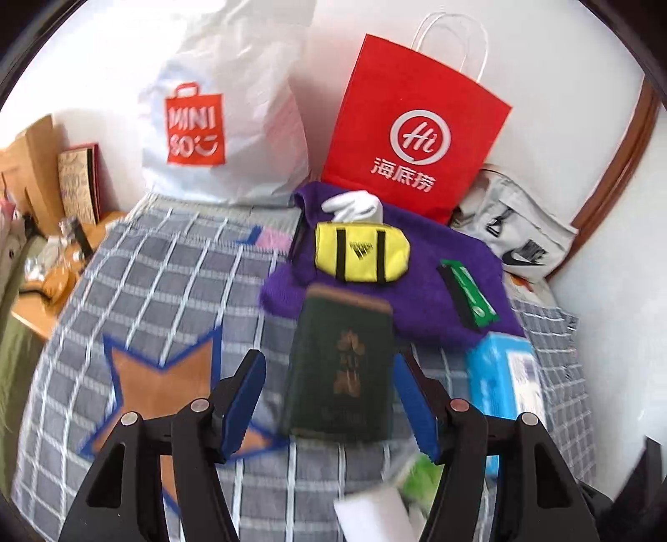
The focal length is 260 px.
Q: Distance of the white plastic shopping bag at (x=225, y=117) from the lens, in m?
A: 0.201 metres
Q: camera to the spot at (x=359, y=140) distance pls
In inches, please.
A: 12.1 inches
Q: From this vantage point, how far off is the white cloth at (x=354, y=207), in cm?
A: 32.7 centimetres
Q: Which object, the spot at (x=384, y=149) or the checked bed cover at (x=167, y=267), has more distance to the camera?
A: the spot at (x=384, y=149)
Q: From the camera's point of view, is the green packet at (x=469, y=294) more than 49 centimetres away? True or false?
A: false
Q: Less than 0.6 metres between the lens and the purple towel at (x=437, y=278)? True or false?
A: true
